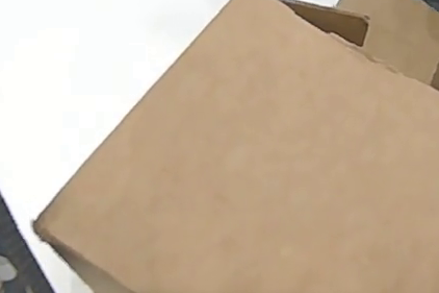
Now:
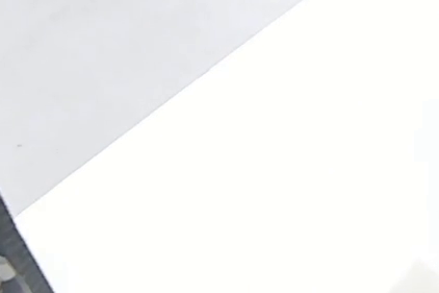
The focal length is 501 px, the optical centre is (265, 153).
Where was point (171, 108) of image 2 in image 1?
out of view
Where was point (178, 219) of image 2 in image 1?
out of view
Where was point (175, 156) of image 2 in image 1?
out of view
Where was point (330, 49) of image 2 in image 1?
out of view
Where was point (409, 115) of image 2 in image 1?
out of view
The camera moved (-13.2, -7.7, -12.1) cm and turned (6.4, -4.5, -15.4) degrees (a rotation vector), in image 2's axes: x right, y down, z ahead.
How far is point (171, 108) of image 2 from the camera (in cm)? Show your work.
In image 1: out of view, so can't triangulate
Depth ~ 36.1 cm
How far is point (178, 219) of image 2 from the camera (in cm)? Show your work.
In image 1: out of view, so can't triangulate
Depth ~ 31.6 cm
